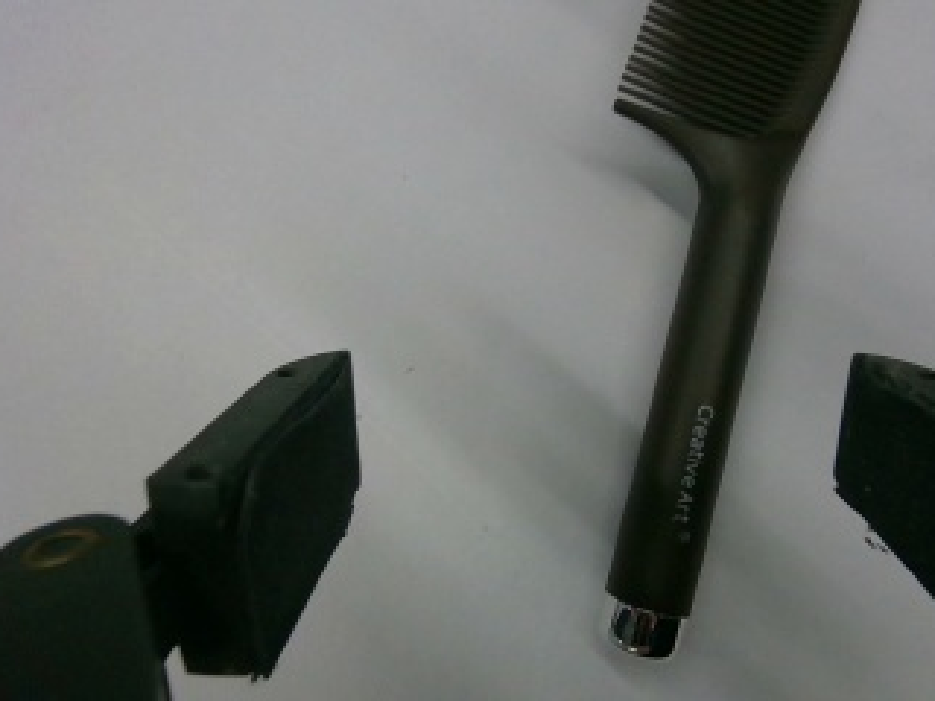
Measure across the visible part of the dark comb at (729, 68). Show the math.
Physical size: about 5.2 cm
Edges: (626, 68), (834, 68)
Size in pixels = 834 - 626 = 208 px
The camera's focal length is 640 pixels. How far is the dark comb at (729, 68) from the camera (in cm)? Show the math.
Depth = focal length * physical size / size in pixels = 640 * 5.2 / 208 = 16.0 cm
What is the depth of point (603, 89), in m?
0.165
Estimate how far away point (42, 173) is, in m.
0.173
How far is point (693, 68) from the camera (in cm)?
15.5
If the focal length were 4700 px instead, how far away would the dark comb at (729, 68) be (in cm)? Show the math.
Depth = focal length * physical size / size in pixels = 4700 * 5.2 / 208 = 117.5 cm
